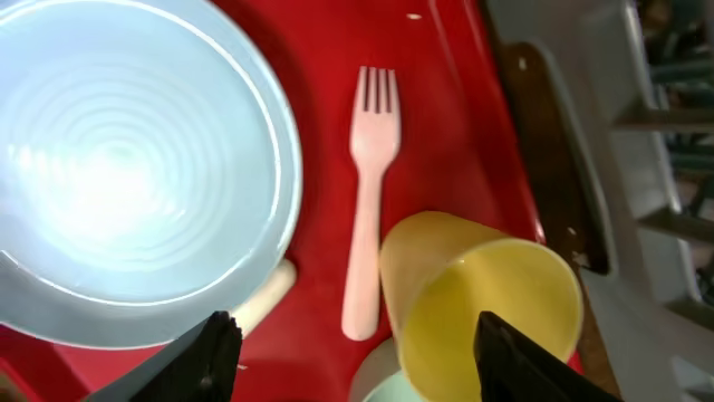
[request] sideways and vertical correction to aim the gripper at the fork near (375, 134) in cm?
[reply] right 1.0 cm, up 2.1 cm
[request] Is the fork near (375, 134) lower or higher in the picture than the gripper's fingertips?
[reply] higher
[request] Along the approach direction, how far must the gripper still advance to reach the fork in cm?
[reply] 11.3 cm
